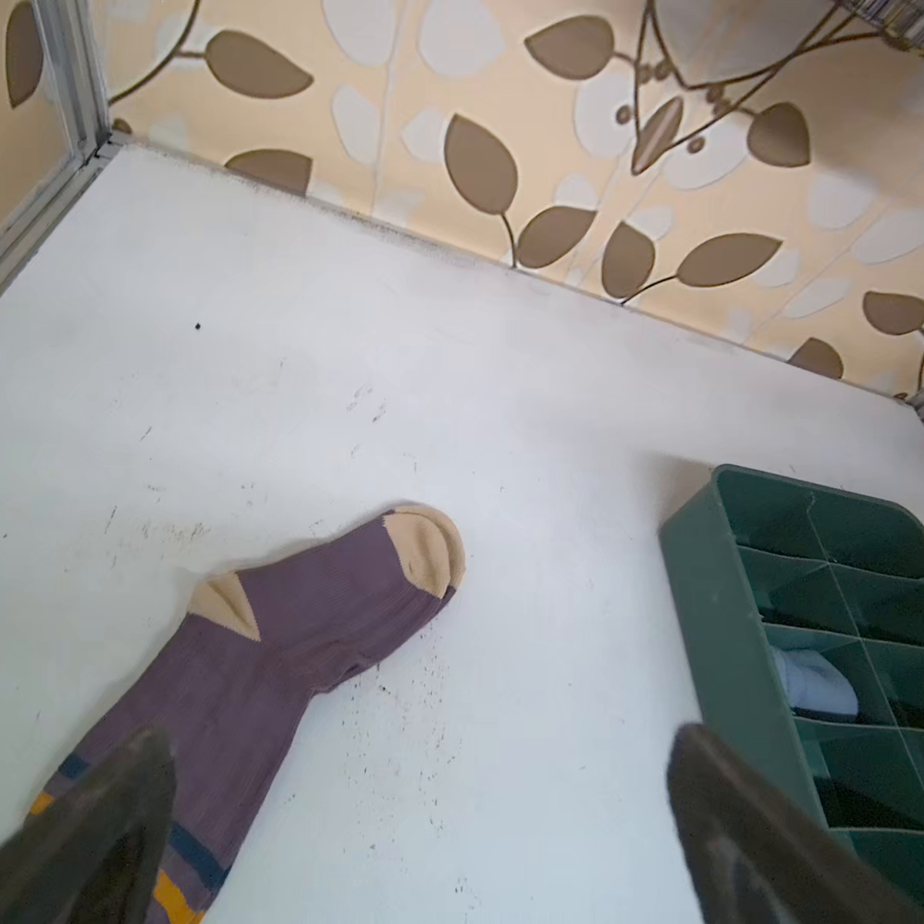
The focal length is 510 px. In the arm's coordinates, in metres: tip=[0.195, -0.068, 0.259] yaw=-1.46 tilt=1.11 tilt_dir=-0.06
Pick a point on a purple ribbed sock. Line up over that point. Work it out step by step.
Purple ribbed sock: pixel (295, 632)
Spot straight below the gripper: (276, 825)
Gap right in the picture ≈ -0.004 m
Gap up in the picture ≈ 0.097 m
Picture right, in the arm's axes = (cos(yaw), sin(yaw)) = (cos(-1.46), sin(-1.46)) = (0.111, -0.994)
Picture up, in the arm's axes = (-sin(yaw), cos(yaw)) = (0.994, 0.111)
Move = gap right · picture right + gap up · picture up = -0.004 · (0.111, -0.994) + 0.097 · (0.994, 0.111) = (0.096, 0.015) m
New position = tip + move = (0.195, -0.068) + (0.096, 0.015) = (0.291, -0.053) m
Distance to move = √(0.096² + 0.015²) = 0.097 m
Lined up already (within 0.02 m)? 0.097 ≥ 0.02, so no
